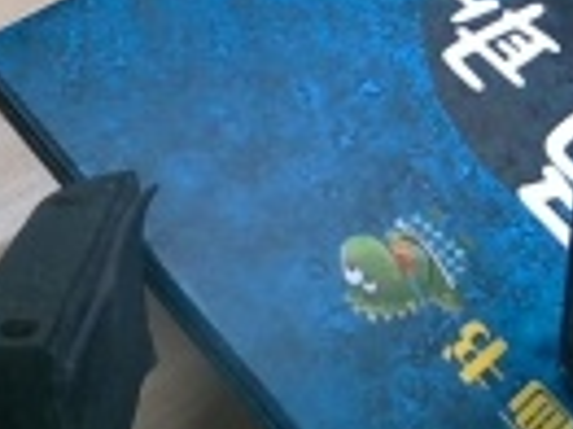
Estimate how far from the lens the spot at column 107, row 98 is.
A. 4 inches
B. 2 inches
A
distance the spot at column 2, row 63 and the spot at column 369, row 418
In inches, please. A rough figure will do.
2 inches
How far away does the spot at column 303, row 45 sit from the point where this was shot?
A. 2 inches
B. 4 inches
B
Give the depth of the spot at column 124, row 168 relative to the camera.
A. 4 inches
B. 2 inches
A
Kindly provide the distance between the spot at column 124, row 168 and the spot at column 303, row 45. In inches, please. A rough figure will do.
1 inch
From where the camera sits, does the spot at column 2, row 63 lie nearer than the spot at column 10, row 172?
A. No
B. Yes
B
distance camera the spot at column 352, row 299
A. 16 inches
B. 33 inches
C. 8 inches
D. 4 inches
D
